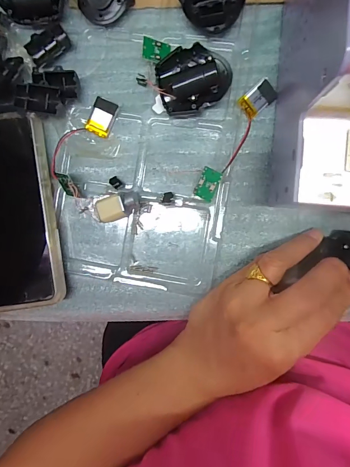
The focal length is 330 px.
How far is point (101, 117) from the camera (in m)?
0.277
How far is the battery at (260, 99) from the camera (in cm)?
27.1
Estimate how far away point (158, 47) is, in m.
0.271
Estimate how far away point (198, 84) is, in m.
0.257
